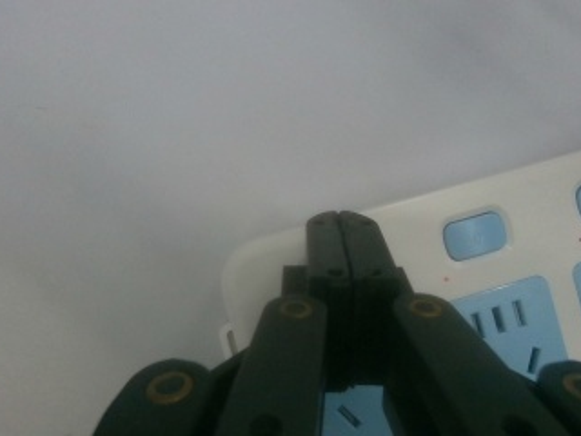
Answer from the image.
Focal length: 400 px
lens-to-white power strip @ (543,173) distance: 11.5 cm
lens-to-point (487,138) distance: 14.5 cm
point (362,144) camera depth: 14.4 cm
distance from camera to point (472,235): 11.4 cm
